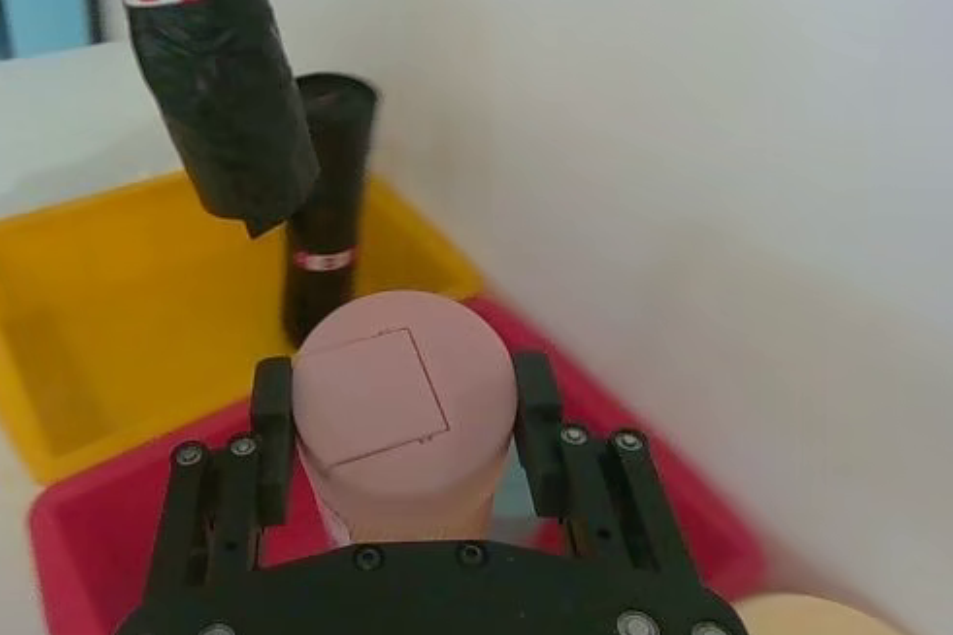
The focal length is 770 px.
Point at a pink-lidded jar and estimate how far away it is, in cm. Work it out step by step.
Location: (402, 379)
Opposite edges: (296, 419), (515, 412)
Size in pixels = √((515 − 296)² + (419 − 412)²) = 219 px
Actual size ≈ 4.6 cm
Distance = focal length × actual size ÷ size in pixels = 770 × 4.6 ÷ 219 = 16.2 cm
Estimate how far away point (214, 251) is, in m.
0.498
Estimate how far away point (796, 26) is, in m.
0.245
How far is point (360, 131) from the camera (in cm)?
35.4
